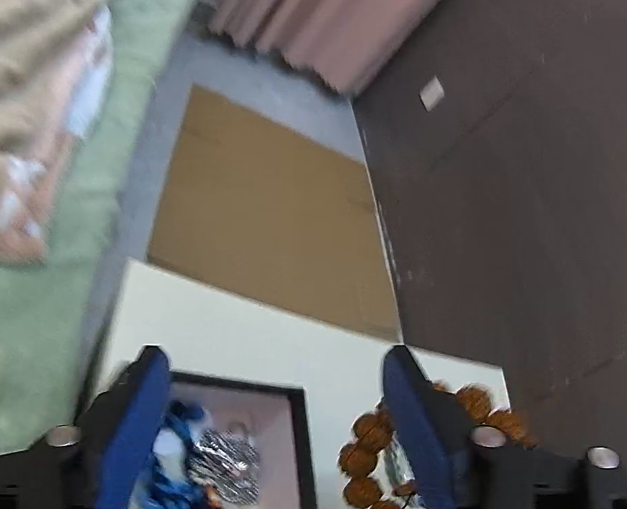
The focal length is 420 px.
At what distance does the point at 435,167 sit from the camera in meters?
1.220

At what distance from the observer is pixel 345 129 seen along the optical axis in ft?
5.318

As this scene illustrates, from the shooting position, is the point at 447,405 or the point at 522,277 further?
the point at 522,277

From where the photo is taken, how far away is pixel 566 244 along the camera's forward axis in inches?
31.07

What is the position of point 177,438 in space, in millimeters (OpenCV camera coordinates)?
(-79, 111, 226)

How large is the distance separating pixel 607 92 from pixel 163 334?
1028 mm

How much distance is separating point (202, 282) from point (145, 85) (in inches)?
20.17

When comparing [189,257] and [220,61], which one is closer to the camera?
[189,257]

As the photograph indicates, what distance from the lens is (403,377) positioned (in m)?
0.108

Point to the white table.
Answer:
(243, 329)

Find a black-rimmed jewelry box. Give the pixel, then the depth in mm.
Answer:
(310,486), 205 mm

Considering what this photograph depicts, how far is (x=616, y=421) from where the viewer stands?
57.3 cm

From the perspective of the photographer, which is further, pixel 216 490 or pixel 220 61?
pixel 220 61

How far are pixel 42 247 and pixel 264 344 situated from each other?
17.2 centimetres

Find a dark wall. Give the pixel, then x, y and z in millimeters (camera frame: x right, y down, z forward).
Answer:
(579,143), at (620, -247, 811)

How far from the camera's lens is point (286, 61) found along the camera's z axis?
157.7cm

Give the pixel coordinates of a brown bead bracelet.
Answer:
(366,459)

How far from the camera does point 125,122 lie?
36.4 cm

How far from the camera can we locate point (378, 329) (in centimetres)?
109.1

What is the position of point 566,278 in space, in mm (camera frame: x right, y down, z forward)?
(531, 53, 770)

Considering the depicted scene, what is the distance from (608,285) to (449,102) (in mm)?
790
